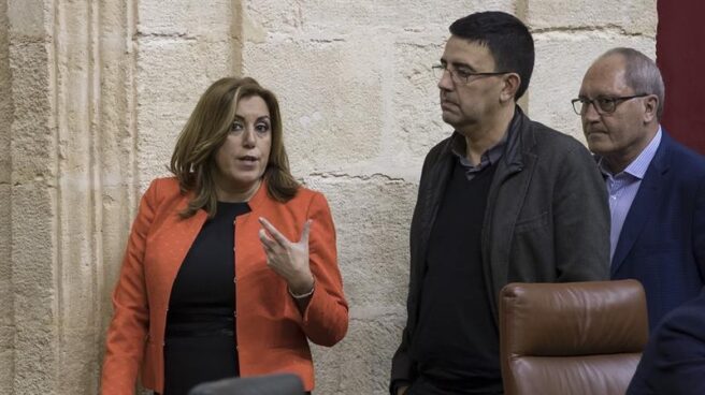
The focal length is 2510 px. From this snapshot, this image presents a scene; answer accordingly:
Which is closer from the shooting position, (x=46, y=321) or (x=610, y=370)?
(x=610, y=370)

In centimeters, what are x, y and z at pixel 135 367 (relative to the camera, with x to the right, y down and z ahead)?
(-60, 48, 702)

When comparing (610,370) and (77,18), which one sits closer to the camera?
(610,370)

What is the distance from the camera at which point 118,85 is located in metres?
7.66

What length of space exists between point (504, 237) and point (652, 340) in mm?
1929

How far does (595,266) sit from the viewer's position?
261 inches

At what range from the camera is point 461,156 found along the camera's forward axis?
7.02 m

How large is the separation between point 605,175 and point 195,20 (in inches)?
54.7

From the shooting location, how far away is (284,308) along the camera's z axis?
680 centimetres

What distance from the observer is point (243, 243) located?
6.83m

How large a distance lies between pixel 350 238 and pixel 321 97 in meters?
0.46

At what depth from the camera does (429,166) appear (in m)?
7.22

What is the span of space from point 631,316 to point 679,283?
0.75m

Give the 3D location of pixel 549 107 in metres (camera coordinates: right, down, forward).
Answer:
(0.65, -0.30, 8.29)

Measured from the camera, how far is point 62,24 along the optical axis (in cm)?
754

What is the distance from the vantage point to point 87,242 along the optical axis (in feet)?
24.9

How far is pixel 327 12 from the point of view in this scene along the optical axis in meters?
8.00

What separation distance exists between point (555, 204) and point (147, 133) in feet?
5.05

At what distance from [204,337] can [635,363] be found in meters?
1.21

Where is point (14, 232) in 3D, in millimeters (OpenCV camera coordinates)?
(-1019, 105, 7581)

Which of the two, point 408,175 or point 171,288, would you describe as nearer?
point 171,288
